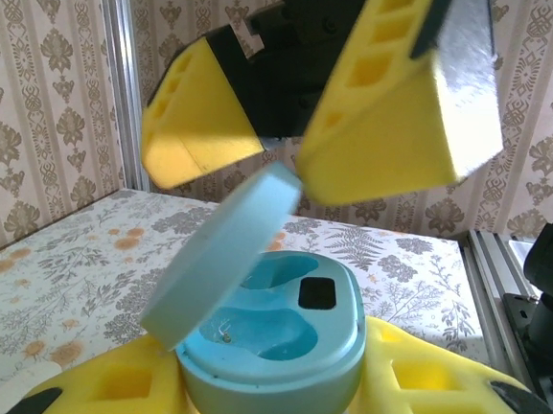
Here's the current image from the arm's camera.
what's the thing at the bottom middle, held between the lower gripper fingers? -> an open earbud case
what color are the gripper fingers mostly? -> yellow with black parts
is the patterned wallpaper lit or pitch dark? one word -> lit
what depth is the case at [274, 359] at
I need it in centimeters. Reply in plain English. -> The estimated depth of the case at [274, 359] from the camera is 6.7 cm.
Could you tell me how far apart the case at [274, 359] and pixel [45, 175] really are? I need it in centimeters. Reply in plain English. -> The Euclidean distance from the case at [274, 359] to pixel [45, 175] measures 73.3 cm.
